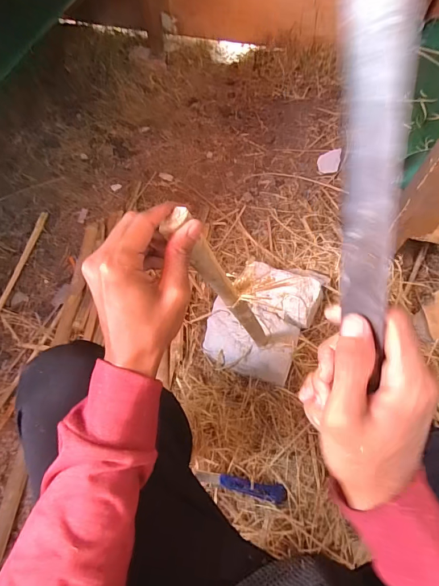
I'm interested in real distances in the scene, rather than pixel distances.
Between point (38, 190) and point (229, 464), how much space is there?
98.2cm

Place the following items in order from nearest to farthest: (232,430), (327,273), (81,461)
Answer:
(81,461) < (232,430) < (327,273)

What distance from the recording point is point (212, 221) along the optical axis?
104.5 cm

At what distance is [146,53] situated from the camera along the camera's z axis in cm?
144.7

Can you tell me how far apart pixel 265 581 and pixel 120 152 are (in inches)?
48.21

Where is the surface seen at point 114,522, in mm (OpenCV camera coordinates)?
(-76, 166, 257)

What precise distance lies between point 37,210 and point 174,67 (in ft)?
2.739

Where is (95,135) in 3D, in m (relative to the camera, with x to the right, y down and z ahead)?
(-0.436, -0.552, 1.254)

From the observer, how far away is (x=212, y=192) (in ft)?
3.629

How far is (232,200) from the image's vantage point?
108.4 centimetres

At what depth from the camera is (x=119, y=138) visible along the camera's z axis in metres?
1.250

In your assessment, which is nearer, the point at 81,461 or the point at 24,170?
the point at 81,461

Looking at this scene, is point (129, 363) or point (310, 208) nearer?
point (129, 363)

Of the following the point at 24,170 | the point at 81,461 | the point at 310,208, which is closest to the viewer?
the point at 81,461

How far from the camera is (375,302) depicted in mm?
209

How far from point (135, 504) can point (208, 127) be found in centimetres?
123.3

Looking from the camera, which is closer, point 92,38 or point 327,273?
point 327,273

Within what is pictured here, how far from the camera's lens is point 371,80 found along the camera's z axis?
17.9cm

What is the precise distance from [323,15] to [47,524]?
1.689m

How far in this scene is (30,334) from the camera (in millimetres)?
888

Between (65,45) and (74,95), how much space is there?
313mm

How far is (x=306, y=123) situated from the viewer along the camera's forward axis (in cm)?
123.3

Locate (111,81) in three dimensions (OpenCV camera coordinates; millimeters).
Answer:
(-414, -811, 1370)
